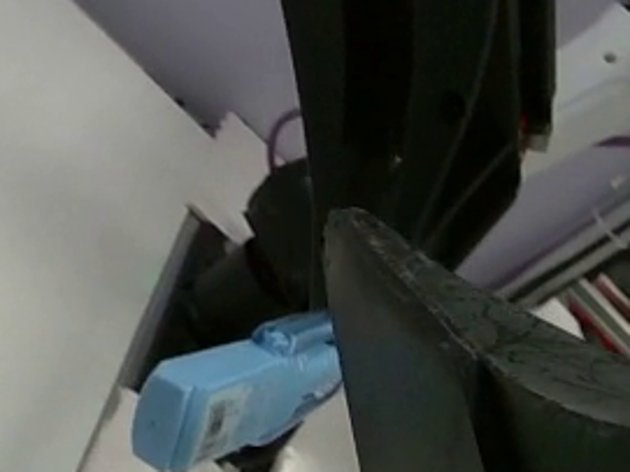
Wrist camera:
How far is the point at (326,40) located from the point at (421,247) (centimeters)? Answer in a sentence.

I'd say 6.5 centimeters.

Could you estimate how far the point at (482,54) is from the camera (centimeters)? Tell me briefly.

Roughly 23.7 centimeters from the viewpoint.

Find the distance between the point at (156,15) and the camera. I need it in centimeters. Tell me briefly.

79.9 centimeters.

Roughly how far is the point at (235,347) from the point at (512,422) in the actual scene (centimeters)? Tell me briefly.

About 13.6 centimeters, straight-line.

Is the point at (326,40) at a shallower depth than the point at (512,422)?

nope

how far between the point at (282,422) and the point at (156,15)
I need it in centimeters. Answer in a sentence.

It's about 64.4 centimeters.

The point at (282,422) or the point at (421,247), which one's closer? Answer in a sentence.

It looks like the point at (282,422) is nearer.

For this image, determine the depth of the point at (235,347). I need it in centimeters. Tell me briefly.

20.6 centimeters.

